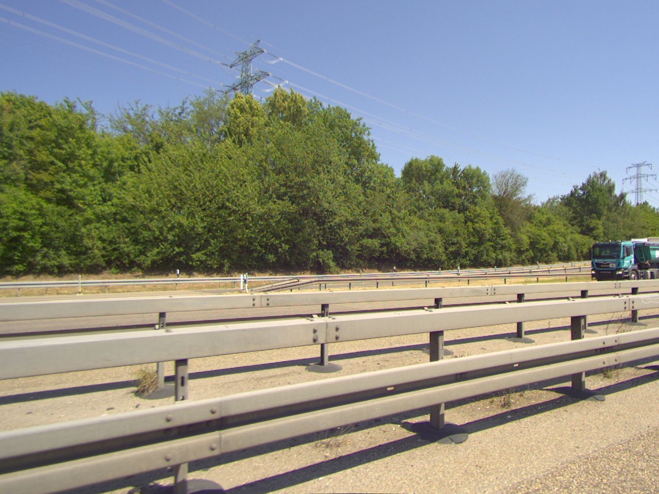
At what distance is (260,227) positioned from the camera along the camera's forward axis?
119ft

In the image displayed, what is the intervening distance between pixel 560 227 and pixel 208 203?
59603mm

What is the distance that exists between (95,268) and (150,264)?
3.55 m

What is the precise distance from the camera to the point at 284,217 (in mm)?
38162

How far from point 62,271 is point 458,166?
46977 mm

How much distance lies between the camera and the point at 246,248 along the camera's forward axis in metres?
36.4

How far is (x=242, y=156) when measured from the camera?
1333 inches

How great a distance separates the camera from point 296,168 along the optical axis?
37.5 metres

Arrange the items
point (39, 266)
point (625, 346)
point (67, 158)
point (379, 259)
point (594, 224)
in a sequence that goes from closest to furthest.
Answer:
point (625, 346)
point (39, 266)
point (67, 158)
point (379, 259)
point (594, 224)

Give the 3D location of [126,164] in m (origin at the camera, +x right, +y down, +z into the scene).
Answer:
(-16.87, -6.60, 35.23)

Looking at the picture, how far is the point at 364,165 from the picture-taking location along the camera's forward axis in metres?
45.1

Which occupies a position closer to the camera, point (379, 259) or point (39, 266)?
point (39, 266)

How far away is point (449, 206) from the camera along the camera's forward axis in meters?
55.6

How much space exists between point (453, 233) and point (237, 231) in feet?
92.0

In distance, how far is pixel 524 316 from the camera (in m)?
3.82

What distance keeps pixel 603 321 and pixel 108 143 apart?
109 ft

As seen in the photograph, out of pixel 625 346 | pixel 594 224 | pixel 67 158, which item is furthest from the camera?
pixel 594 224

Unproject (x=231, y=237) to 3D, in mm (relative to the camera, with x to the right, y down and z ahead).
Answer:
(-8069, -746, 34484)

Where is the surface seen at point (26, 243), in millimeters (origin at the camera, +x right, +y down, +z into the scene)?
(-18713, -219, 26612)

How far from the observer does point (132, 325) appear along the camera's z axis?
9483 mm

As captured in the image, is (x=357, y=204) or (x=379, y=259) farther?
(x=379, y=259)

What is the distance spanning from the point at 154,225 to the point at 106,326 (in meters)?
23.3
